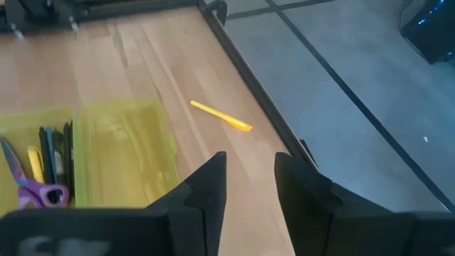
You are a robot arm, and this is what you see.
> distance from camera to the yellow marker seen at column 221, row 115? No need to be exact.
About 477 mm
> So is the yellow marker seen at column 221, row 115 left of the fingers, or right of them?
Left
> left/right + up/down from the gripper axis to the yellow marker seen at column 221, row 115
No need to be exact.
Left: 24 mm, down: 89 mm
